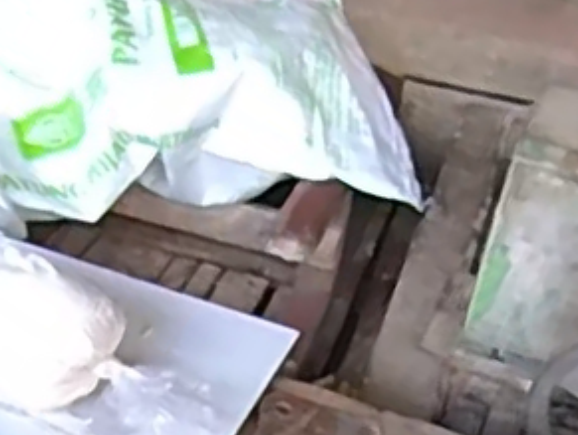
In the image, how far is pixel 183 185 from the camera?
1395 mm

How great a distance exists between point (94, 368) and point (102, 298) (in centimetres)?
4.7

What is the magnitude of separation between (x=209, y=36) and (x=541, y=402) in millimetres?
601

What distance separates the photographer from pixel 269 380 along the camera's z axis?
795mm

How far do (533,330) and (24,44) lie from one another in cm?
71.8

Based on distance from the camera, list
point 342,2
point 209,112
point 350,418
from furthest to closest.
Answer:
point 342,2 > point 209,112 > point 350,418

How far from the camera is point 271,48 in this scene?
137.1 centimetres

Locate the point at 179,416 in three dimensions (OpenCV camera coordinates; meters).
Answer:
(-0.070, 0.126, 0.709)

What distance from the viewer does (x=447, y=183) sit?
1522 mm

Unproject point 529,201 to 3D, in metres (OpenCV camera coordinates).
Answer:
(0.218, -0.015, 1.055)

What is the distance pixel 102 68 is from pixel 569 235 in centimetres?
57.7

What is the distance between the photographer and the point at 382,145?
4.590 feet

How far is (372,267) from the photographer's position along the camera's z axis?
63.95 inches

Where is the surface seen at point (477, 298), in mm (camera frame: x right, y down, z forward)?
(183, 80, 1125)

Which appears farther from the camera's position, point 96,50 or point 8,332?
point 96,50

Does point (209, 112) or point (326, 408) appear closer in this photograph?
point (326, 408)

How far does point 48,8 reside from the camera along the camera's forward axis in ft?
4.61

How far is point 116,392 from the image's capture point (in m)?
0.73

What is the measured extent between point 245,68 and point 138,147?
0.519ft

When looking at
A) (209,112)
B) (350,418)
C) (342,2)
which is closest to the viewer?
(350,418)

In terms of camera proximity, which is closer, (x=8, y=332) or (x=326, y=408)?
(x=8, y=332)

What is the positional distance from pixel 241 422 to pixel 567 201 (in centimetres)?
44.6

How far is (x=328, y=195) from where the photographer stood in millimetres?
1313
